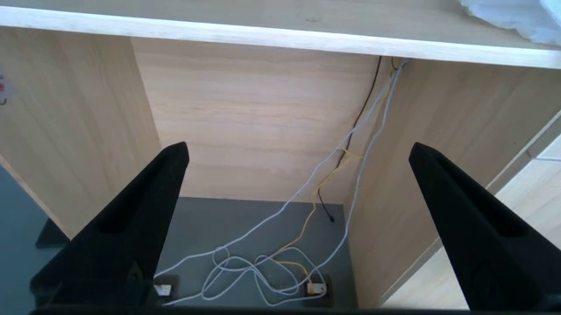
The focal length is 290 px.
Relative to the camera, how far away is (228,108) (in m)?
0.949

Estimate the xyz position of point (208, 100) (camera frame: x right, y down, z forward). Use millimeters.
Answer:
(-242, -199, 928)

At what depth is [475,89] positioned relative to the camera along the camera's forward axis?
1.797ft

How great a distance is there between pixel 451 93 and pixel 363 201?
529mm

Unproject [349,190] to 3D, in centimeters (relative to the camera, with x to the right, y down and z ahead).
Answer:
(26.7, 11.3, 122.4)

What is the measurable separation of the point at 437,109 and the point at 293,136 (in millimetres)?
492

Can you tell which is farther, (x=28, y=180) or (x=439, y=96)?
(x=439, y=96)

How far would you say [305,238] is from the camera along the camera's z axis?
1196mm

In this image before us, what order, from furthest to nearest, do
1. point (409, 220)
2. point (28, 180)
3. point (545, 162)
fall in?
point (409, 220)
point (28, 180)
point (545, 162)

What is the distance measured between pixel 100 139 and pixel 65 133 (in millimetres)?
120

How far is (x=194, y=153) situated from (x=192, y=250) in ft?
1.239

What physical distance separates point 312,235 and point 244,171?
378 mm

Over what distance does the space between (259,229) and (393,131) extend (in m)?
0.657

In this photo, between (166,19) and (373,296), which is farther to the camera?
(373,296)

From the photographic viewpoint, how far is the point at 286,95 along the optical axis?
921 millimetres

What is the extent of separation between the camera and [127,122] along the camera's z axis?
801 mm

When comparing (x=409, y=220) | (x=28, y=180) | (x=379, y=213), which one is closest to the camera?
(x=28, y=180)

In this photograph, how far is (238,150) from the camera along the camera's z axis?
3.559 ft

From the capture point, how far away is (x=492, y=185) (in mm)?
493

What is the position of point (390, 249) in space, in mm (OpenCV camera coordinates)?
(300, 247, 842)

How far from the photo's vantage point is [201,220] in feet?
3.999

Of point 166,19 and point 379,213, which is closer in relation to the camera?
point 166,19

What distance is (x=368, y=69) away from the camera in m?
0.857
